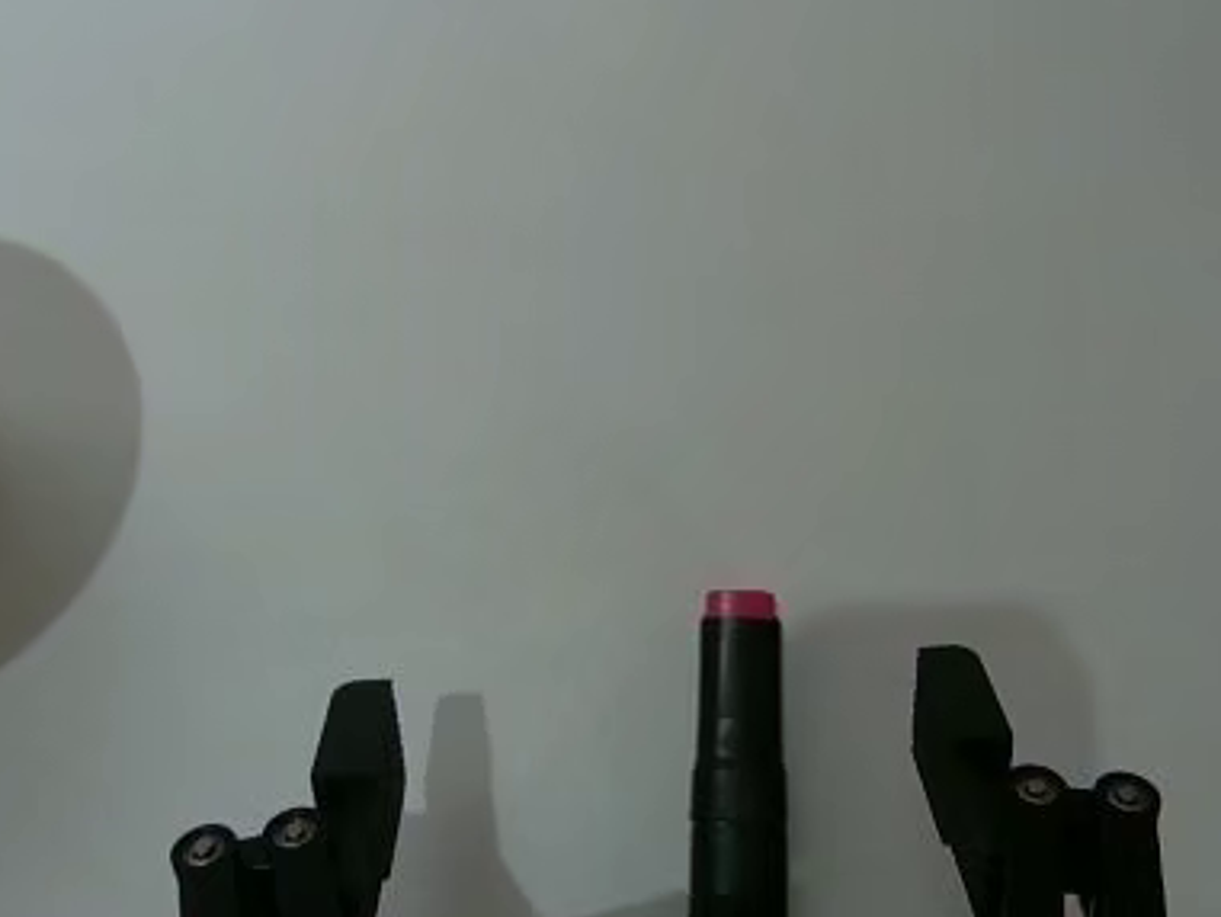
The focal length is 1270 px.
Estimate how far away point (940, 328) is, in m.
0.253
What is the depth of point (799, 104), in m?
0.270
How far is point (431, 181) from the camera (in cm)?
26.3
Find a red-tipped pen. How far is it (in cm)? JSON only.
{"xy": [735, 767], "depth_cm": 20.0}
